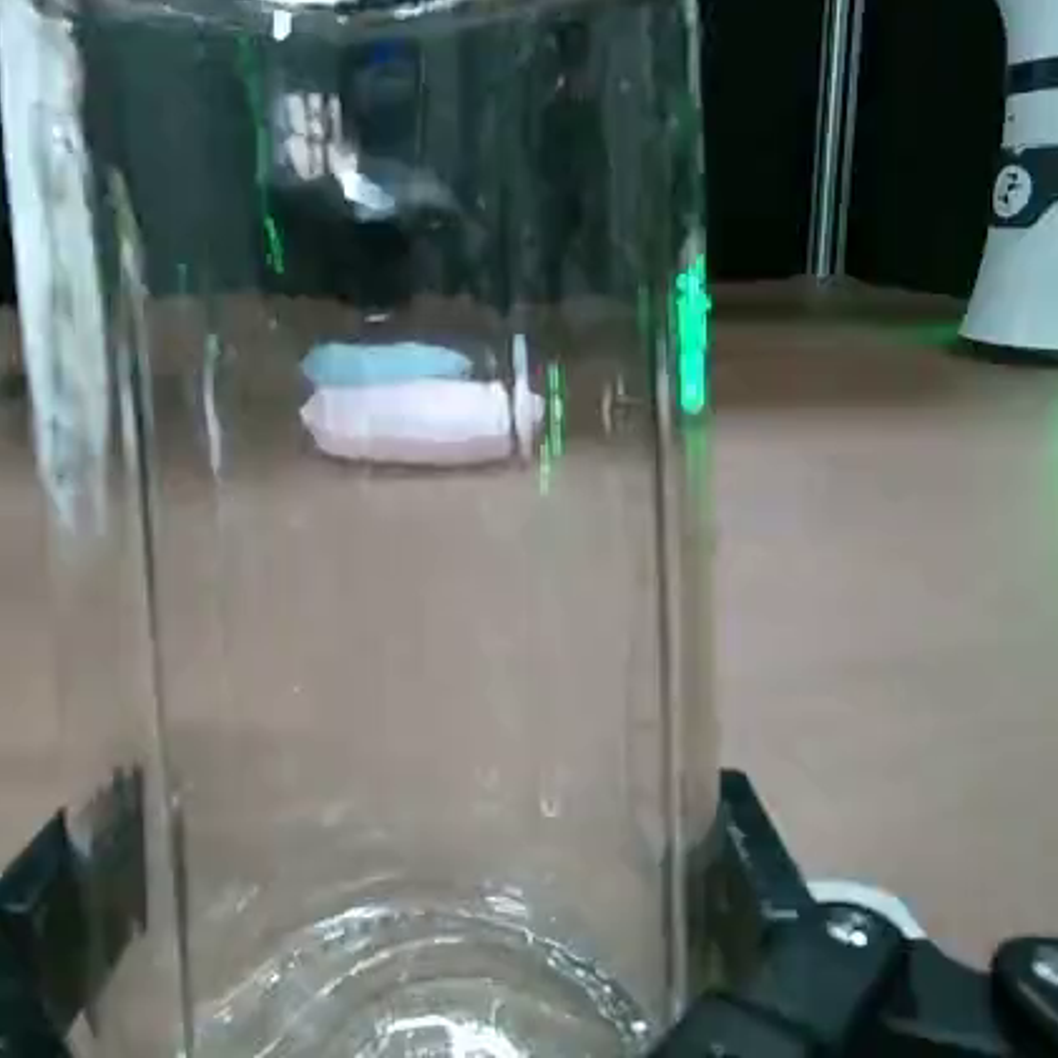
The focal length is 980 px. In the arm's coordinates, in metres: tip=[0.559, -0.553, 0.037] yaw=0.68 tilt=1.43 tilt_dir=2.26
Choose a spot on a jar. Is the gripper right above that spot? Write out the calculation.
Jar: at (355, 159)
Spot straight below the gripper: (440, 985)
Offset right in the picture ≈ 0.001 m
Offset up in the picture ≈ -0.042 m, ignoring height (the point only appears above the landing spot because of the viewpoint)
Picture right, in the arm's axes = (cos(yaw), sin(yaw)) = (cos(0.68), sin(0.68)) = (0.778, 0.629)
Picture up, in the arm's axes = (-sin(yaw), cos(yaw)) = (-0.629, 0.778)
Move = offset right · picture right + offset up · picture up = 0.001 · (0.778, 0.629) + (-0.042) · (-0.629, 0.778) = (0.027, -0.032) m
Goal = tip + move = (0.559, -0.553) + (0.027, -0.032) = (0.586, -0.585) m
Length of the move = √(0.027² + (-0.032)²) = 0.042 m
Lined up (within 0.02 m)? 0.042 ≥ 0.02, so no
